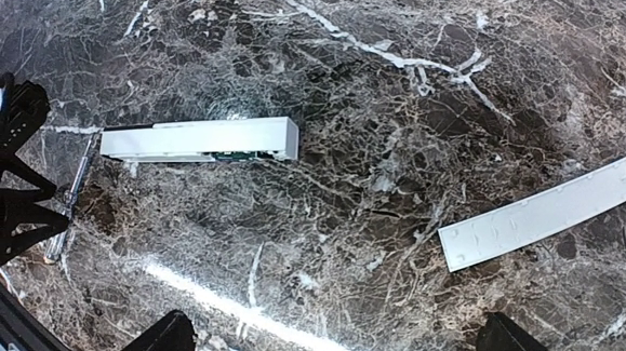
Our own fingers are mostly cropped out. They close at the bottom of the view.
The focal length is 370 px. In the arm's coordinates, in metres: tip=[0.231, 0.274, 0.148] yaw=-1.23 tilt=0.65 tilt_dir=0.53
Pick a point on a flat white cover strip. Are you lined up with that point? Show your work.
Flat white cover strip: at (537, 213)
Spot straight below the gripper: (367, 270)
Offset right in the picture ~ 0.112 m
Offset up in the picture ~ 0.032 m
Picture right, in the arm's axes = (cos(yaw), sin(yaw)) = (cos(-1.23), sin(-1.23)) = (0.334, -0.942)
Picture up, in the arm's axes = (-sin(yaw), cos(yaw)) = (0.942, 0.334)
Move = offset right * picture right + offset up * picture up = 0.112 * (0.334, -0.942) + 0.032 * (0.942, 0.334) = (0.068, -0.095) m
Goal = tip + move = (0.231, 0.274) + (0.068, -0.095) = (0.299, 0.179) m
Distance to move = sqrt(0.068**2 + (-0.095)**2) = 0.117 m
Lined up (within 0.02 m)? 0.117 >= 0.02, so no
